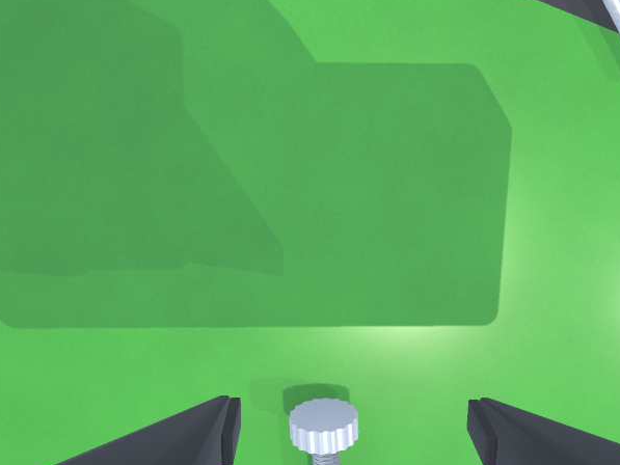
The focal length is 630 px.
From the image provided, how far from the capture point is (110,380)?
184 mm

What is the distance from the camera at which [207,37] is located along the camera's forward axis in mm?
163

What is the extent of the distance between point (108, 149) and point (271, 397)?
84mm

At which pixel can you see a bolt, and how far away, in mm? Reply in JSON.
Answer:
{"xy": [324, 432], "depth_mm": 169}

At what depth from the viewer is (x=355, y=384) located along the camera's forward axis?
18.6cm

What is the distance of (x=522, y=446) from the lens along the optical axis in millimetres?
107

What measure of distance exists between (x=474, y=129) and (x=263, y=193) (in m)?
0.060

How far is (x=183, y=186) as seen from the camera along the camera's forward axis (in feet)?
0.564

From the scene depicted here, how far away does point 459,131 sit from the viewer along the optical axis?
0.559 ft

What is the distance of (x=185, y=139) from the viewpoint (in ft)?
0.555

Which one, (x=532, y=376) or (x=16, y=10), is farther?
(x=532, y=376)

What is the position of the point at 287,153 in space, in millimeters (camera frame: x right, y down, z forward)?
(-6, -21, 171)

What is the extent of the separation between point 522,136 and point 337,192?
0.172 feet

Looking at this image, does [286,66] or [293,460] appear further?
[293,460]

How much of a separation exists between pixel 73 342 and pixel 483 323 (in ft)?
0.385

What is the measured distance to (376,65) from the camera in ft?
0.545

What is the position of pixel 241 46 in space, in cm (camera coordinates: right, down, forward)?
(-1.8, -4.8, 16.4)
